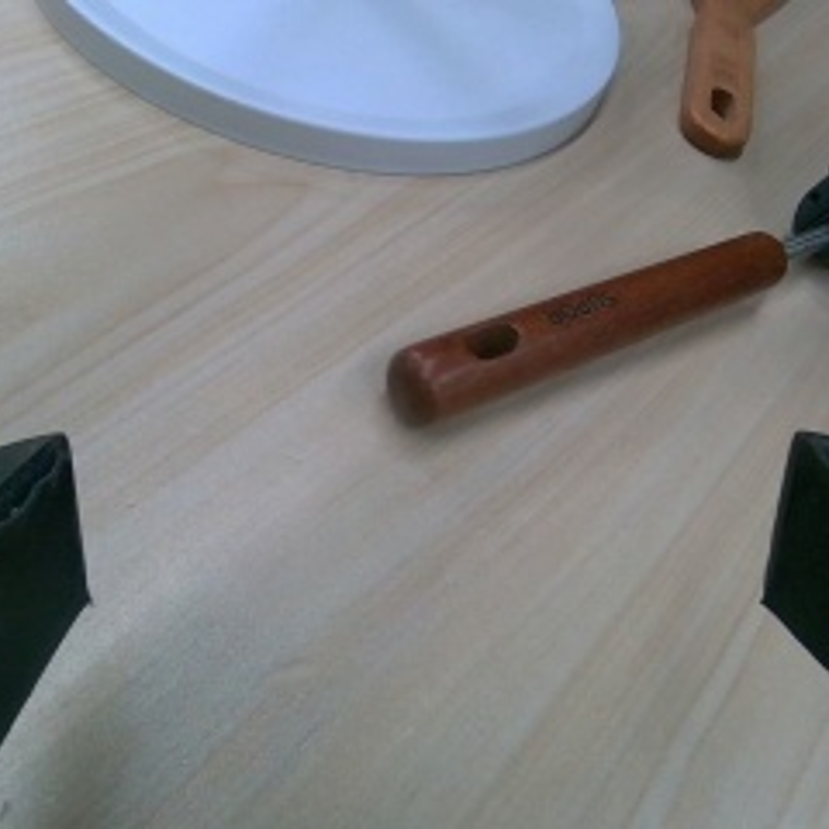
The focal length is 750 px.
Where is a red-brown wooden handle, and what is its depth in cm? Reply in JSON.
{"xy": [582, 322], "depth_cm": 17.2}
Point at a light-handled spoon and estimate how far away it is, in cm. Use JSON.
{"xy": [716, 81], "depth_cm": 26.9}
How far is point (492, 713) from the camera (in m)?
0.138
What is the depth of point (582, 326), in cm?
17.2
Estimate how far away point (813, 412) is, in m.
0.202
